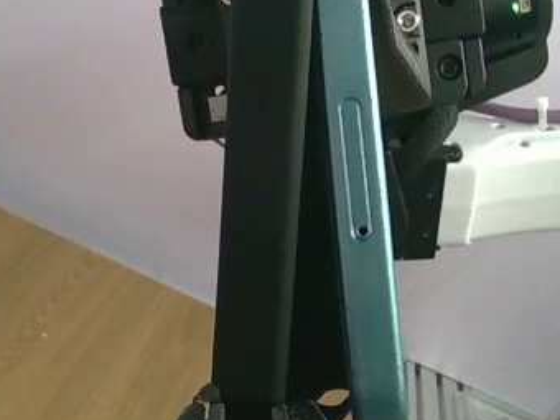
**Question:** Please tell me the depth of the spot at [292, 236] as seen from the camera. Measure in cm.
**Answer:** Roughly 8.8 cm from the viewpoint.

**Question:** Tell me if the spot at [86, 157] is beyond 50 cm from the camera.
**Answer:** Yep.

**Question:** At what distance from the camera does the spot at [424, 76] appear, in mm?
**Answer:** About 181 mm from the camera.

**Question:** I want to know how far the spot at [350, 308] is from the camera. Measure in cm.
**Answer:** I'd estimate 9.5 cm.

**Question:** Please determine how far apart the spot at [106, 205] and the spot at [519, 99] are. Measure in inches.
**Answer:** Best guess: 19.3 in.

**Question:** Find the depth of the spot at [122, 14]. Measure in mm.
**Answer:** Close to 701 mm.

